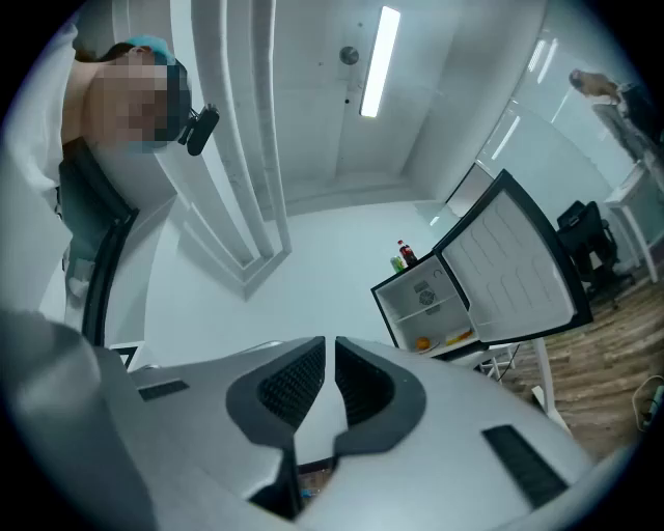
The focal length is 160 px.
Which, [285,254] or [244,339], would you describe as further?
[285,254]

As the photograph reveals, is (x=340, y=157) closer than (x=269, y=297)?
No

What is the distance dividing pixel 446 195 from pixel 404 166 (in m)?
1.015

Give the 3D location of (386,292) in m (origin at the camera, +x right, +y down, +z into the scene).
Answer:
(0.309, 0.170, 0.891)

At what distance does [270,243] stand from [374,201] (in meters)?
1.654

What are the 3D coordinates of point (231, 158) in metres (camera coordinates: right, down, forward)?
(-0.536, -0.558, 0.644)

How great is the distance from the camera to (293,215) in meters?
1.873

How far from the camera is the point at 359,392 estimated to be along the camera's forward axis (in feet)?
0.255

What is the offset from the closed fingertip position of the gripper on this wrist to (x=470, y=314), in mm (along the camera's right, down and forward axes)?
(490, 126, 332)

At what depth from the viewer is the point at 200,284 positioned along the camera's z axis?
28.38 inches

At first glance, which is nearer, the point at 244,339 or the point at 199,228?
the point at 199,228

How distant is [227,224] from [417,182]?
298.1 centimetres

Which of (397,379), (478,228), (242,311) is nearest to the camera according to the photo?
(397,379)

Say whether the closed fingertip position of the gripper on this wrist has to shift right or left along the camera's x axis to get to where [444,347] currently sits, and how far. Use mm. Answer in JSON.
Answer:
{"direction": "right", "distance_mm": 512}

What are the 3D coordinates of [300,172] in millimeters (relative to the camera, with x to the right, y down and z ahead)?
(-494, -1345, 2082)

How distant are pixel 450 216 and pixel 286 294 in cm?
259.7

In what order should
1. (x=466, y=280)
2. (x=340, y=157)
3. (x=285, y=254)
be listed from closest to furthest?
(x=466, y=280) < (x=285, y=254) < (x=340, y=157)

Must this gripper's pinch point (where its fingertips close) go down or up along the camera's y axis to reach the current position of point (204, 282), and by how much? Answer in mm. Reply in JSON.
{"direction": "down", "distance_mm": 55}

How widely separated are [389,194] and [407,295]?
6.748 ft

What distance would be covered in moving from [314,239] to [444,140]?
7.977 ft

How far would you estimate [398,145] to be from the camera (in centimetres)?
208.5

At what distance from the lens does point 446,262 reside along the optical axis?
21.43 inches

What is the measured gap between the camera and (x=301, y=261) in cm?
152.9

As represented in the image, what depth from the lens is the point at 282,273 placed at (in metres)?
1.459

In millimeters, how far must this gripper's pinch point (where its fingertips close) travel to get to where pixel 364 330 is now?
1245

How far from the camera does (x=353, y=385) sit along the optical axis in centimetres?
8.3

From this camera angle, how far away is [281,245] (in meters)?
1.625
